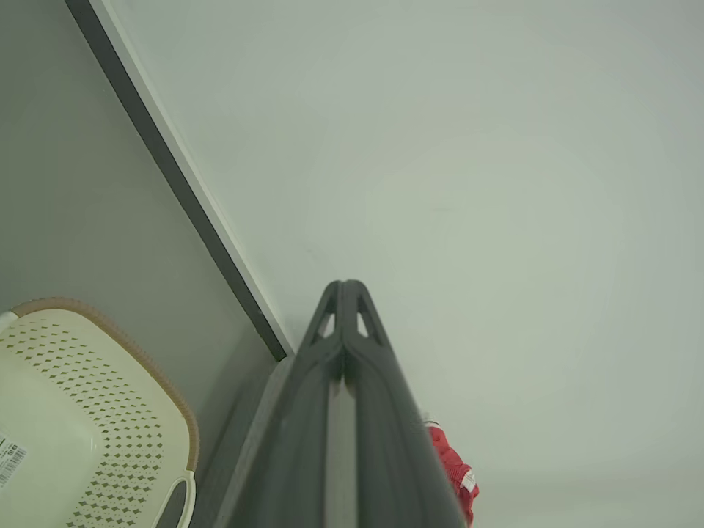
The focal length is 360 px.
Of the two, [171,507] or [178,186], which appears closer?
[171,507]

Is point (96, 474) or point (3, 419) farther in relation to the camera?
point (96, 474)

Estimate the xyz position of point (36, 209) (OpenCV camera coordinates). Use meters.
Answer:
(-0.420, -0.074, 0.446)

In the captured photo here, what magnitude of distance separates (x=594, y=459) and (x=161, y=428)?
1.176 meters

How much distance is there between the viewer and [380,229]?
67.3cm

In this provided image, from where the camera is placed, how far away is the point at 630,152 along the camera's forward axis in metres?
0.551

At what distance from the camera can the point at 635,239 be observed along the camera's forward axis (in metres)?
0.626

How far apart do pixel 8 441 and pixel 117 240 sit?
312 mm

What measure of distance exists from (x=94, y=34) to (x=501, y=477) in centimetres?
148.2

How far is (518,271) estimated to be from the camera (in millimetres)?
694

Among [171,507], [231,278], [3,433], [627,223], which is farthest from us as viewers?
[231,278]

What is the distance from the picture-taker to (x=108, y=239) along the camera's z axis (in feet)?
1.787

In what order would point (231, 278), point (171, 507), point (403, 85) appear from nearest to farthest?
1. point (171, 507)
2. point (403, 85)
3. point (231, 278)

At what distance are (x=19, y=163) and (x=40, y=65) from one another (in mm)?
157

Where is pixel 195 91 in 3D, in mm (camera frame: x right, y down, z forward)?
(-251, -279, 564)

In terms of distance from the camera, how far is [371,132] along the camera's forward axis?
579mm

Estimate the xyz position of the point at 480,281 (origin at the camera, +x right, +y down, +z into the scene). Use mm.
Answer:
(261, 35, 717)

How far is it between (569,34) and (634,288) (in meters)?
0.483

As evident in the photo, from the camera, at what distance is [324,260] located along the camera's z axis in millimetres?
723

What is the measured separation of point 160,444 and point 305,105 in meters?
0.540

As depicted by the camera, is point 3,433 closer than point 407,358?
Yes

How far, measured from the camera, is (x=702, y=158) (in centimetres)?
54.0

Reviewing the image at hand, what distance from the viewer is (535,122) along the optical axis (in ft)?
1.795
